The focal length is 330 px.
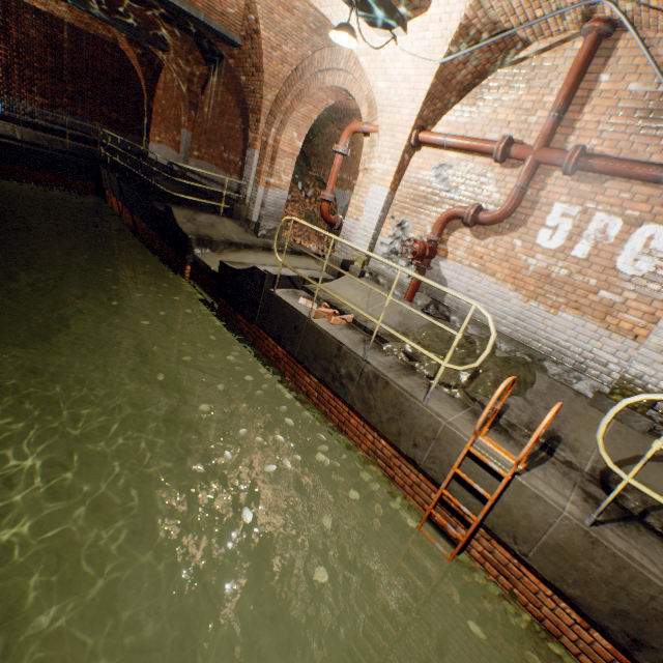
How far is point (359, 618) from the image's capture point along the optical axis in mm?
4875

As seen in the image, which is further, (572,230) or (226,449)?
(226,449)

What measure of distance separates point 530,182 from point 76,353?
1263cm

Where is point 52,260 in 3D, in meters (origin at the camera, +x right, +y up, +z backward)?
(-11.55, 2.93, -13.71)

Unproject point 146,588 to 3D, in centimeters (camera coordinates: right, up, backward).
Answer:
(-317, -441, -568)

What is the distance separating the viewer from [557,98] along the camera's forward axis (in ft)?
14.9

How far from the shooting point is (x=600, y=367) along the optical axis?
4523 mm

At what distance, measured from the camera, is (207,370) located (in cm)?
786

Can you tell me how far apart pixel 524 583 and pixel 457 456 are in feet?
4.25

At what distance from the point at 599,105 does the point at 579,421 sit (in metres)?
4.14

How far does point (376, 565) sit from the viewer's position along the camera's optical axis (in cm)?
459

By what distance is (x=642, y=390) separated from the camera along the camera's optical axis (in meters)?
4.11

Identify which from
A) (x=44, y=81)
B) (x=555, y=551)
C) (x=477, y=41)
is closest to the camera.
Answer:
(x=555, y=551)

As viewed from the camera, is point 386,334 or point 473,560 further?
point 386,334

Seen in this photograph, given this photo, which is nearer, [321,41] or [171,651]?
[171,651]

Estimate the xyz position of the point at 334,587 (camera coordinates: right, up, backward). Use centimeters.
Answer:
(4, -404, -523)

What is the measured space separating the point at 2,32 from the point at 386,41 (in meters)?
15.1

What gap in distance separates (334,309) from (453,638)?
184 inches

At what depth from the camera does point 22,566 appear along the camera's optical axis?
218 inches

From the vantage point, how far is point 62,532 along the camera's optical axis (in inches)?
243

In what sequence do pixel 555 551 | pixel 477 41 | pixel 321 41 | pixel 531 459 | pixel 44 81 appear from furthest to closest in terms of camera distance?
pixel 44 81
pixel 321 41
pixel 477 41
pixel 531 459
pixel 555 551

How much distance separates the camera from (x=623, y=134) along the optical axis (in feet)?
13.8

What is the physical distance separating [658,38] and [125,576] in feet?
35.8
